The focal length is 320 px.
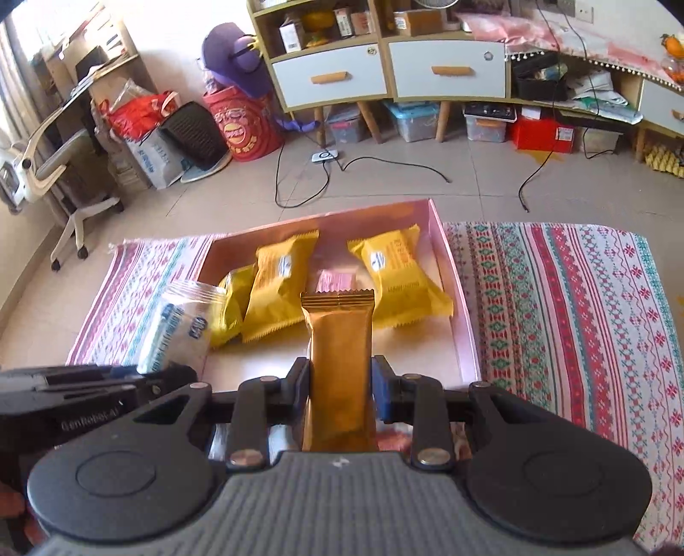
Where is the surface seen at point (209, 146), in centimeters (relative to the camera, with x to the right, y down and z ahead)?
(-58.4, -64.5, 124.2)

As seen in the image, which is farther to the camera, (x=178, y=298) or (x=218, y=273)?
(x=218, y=273)

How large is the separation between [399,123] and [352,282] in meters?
0.98

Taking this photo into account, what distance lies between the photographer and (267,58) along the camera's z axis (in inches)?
33.11

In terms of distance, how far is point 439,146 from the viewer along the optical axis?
3.318 ft

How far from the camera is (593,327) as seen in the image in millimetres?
225

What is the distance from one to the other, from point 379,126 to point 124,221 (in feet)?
4.14

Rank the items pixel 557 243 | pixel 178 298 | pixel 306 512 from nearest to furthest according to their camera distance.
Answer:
1. pixel 306 512
2. pixel 178 298
3. pixel 557 243

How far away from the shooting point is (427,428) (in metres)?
0.07

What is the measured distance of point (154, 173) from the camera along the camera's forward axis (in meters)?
1.29

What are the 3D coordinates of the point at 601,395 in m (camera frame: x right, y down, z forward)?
(0.220, 0.088, 0.188)

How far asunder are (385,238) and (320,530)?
10.56 inches

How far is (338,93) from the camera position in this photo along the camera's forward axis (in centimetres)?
92.3

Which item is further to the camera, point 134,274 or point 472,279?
point 134,274

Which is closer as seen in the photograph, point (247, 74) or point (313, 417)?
point (313, 417)

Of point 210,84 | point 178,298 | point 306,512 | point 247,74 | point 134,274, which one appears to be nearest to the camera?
point 306,512

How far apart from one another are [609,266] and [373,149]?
3.158ft

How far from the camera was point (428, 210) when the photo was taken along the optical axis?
0.31 metres

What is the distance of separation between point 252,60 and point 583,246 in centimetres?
114.6

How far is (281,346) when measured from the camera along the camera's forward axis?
0.962 ft

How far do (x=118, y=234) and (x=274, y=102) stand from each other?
942 mm

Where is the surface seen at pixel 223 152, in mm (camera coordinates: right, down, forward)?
(-535, -640, 1311)

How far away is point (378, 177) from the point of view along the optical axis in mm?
970
